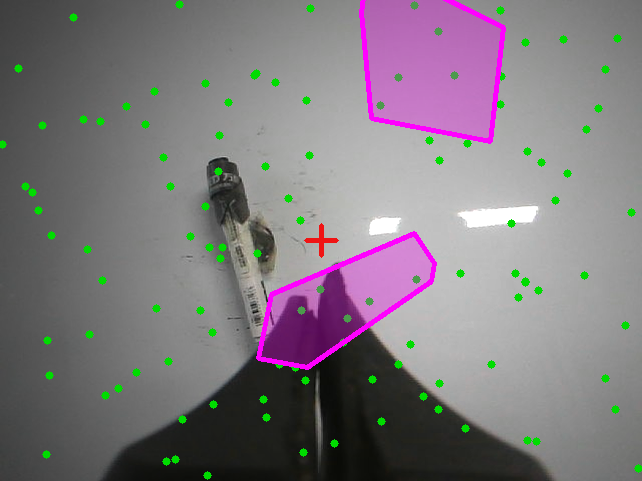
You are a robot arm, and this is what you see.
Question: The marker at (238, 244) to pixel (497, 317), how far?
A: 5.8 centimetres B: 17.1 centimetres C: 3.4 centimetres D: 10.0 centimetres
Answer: B

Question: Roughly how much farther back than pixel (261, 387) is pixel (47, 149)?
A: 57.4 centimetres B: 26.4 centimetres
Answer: B

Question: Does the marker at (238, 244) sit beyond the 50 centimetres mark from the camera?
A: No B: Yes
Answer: A

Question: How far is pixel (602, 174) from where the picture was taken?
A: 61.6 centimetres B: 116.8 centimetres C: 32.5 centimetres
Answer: C

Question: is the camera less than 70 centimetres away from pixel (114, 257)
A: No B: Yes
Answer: B

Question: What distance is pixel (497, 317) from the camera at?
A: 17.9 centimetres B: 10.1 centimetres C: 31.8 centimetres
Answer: C

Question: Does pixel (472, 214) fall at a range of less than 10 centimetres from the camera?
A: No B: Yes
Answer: A

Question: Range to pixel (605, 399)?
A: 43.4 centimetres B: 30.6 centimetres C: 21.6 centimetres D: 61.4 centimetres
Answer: B

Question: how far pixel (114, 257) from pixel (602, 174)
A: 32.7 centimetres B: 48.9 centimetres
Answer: A

